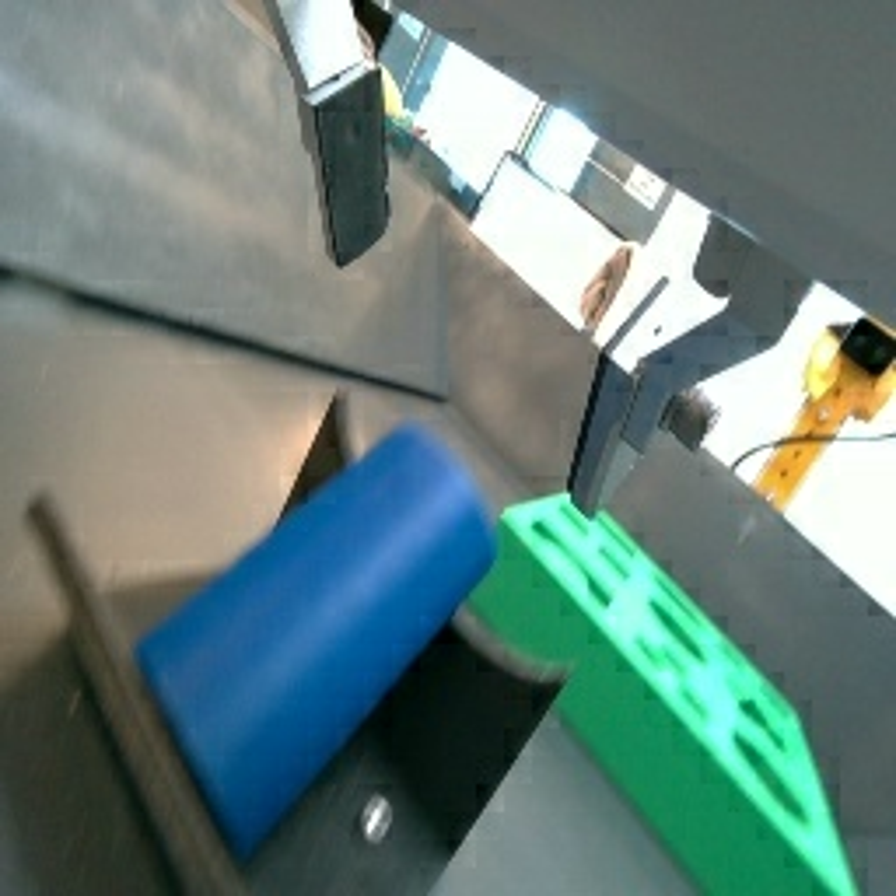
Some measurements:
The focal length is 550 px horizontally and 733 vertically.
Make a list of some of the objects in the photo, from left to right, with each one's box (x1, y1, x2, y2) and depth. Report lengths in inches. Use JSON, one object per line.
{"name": "blue cylinder", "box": [136, 424, 497, 858], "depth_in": 5.3}
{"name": "green plastic block", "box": [469, 494, 858, 896], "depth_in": 11.7}

